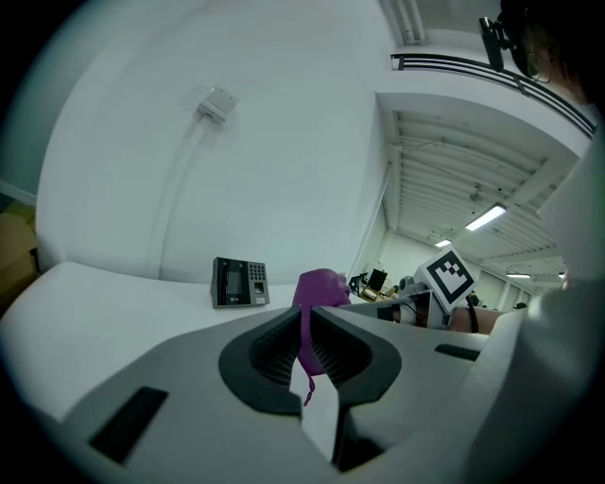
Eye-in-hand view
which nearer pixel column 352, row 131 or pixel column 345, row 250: Pixel column 352, row 131
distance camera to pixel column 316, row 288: 0.198 meters
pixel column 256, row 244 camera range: 0.563 meters
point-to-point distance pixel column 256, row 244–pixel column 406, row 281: 0.514 meters
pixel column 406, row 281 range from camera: 0.195 meters
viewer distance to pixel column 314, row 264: 1.024 meters
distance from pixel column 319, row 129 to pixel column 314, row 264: 0.832 meters
